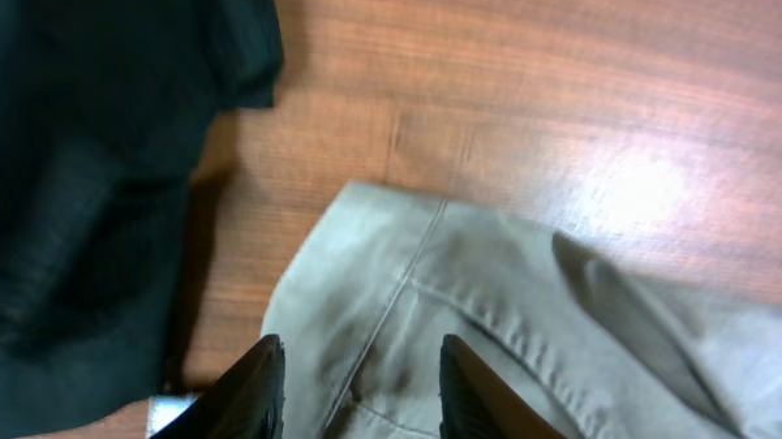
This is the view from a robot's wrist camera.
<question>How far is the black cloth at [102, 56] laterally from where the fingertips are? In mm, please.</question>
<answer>left: 65 mm</answer>
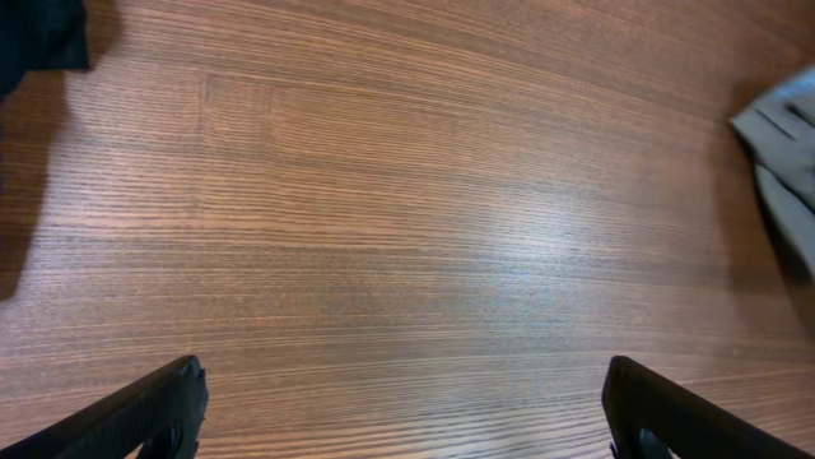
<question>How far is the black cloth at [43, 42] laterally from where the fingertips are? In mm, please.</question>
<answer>left: 178 mm</answer>
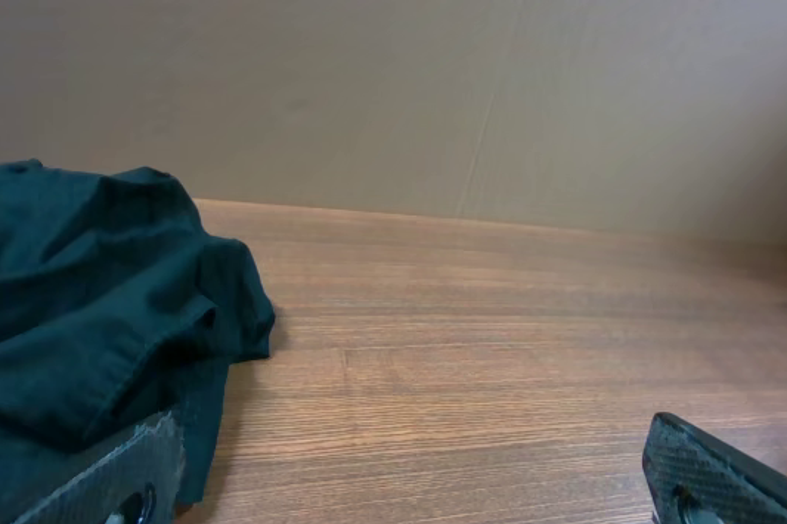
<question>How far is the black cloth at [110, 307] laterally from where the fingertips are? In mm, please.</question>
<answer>left: 159 mm</answer>
